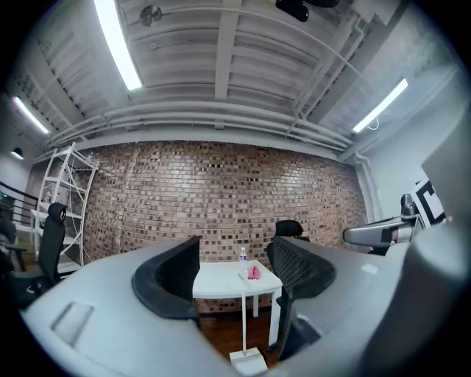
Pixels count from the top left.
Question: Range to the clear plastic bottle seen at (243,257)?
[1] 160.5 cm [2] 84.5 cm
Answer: 2

